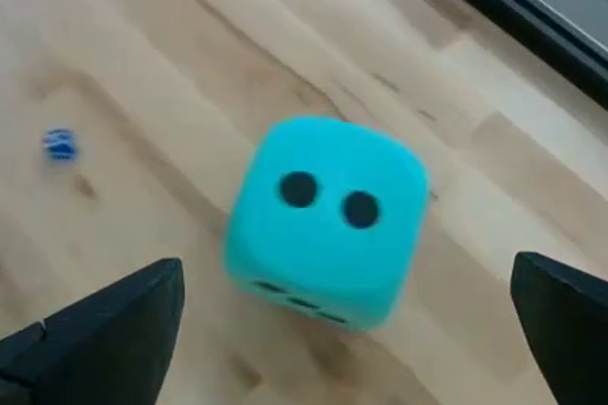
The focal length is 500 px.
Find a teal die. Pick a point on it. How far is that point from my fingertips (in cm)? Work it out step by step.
Where the fingertips would meet: at (361, 283), depth ~ 10.9 cm
Teal die: at (324, 225), depth ~ 21.1 cm
Ahead = object depth - fingertip depth = 21.1 - 10.9 = 10.2 cm
Right of the fingertips ~ -0.6 cm
Down from the fingertips ~ -0.7 cm
Distance = sqrt(ahead**2 + right**2 + down**2) = sqrt(10.2**2 + (-0.6)**2 + (-0.7)**2) = 10.2 cm
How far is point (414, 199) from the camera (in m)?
0.217
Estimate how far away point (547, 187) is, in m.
0.306
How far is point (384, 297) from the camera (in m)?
0.206
